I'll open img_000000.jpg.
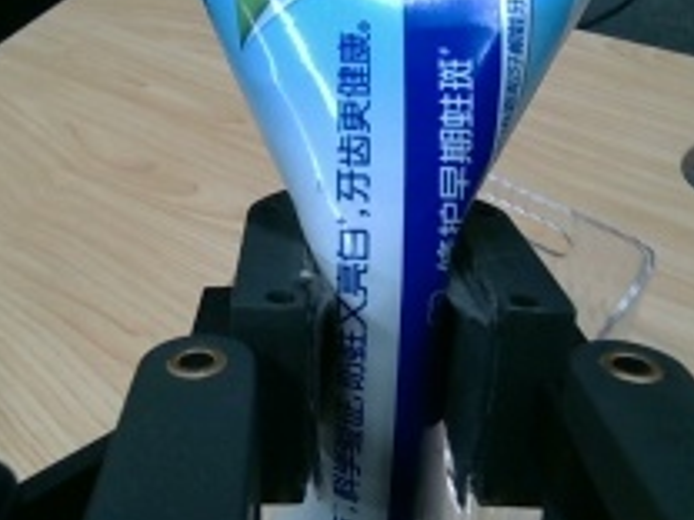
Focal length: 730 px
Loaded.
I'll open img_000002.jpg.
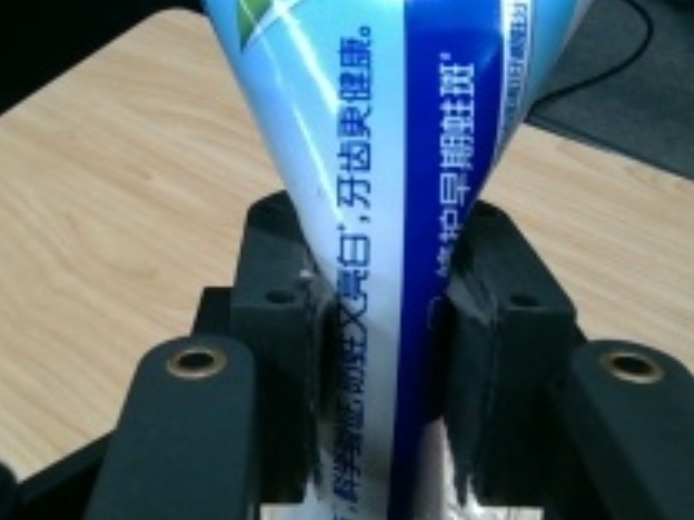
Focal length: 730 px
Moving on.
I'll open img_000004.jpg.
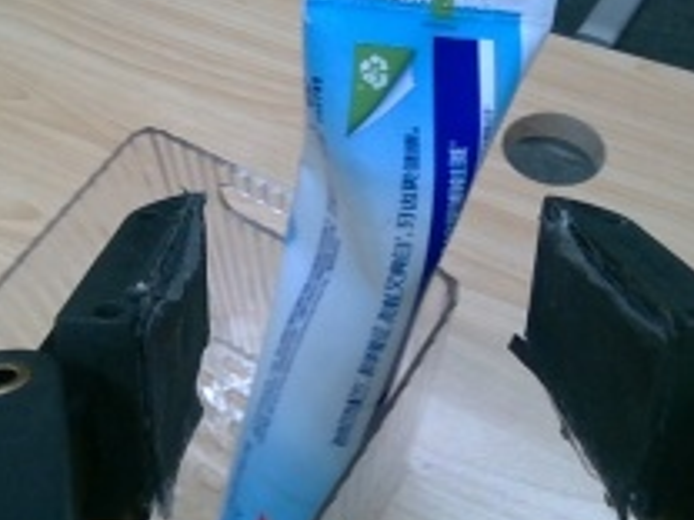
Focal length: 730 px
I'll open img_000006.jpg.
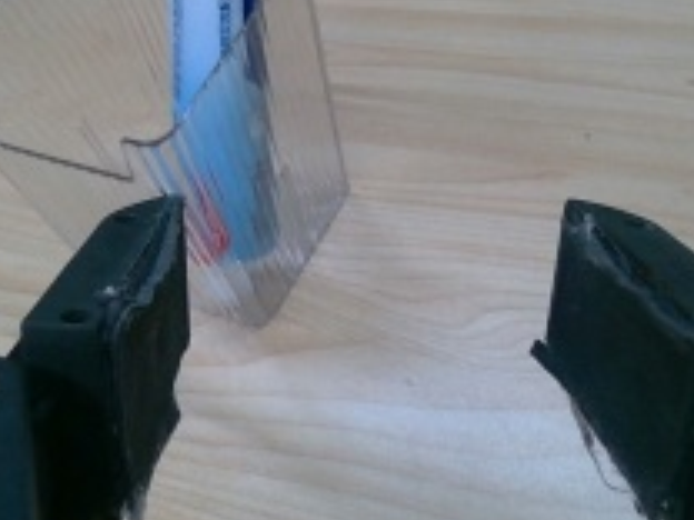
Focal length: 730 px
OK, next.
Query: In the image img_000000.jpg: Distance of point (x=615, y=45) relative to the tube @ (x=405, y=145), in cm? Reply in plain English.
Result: The distance is about 43.4 cm.
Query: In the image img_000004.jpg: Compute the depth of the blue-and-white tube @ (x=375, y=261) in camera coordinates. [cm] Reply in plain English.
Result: It's 14.5 cm away.
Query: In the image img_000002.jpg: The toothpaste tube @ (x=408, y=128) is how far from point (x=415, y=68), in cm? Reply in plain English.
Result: It comes to 0.6 cm.
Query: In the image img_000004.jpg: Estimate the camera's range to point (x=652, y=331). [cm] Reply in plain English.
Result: About 7.5 cm.
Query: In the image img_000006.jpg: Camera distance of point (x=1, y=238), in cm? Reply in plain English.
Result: The depth is 33.8 cm.
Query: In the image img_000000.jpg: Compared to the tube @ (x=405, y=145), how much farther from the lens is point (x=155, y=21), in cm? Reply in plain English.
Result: That's about 49.6 cm.
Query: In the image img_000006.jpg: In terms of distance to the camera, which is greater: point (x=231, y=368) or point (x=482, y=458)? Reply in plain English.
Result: Point (x=231, y=368), I'd say.
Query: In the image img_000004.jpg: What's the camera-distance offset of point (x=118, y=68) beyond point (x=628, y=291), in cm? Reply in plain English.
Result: The gap is 32.6 cm.
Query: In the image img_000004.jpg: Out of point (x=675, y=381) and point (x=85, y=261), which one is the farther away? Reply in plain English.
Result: My answer is point (x=85, y=261).
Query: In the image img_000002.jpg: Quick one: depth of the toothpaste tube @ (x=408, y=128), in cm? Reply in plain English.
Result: Its depth is about 7.8 cm.
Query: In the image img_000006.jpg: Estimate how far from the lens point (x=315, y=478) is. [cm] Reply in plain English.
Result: About 24.0 cm from the camera.
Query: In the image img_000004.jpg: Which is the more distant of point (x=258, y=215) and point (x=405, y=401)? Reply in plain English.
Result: I'd go with point (x=258, y=215).
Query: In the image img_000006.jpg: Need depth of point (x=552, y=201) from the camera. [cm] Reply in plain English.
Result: 28.8 cm.
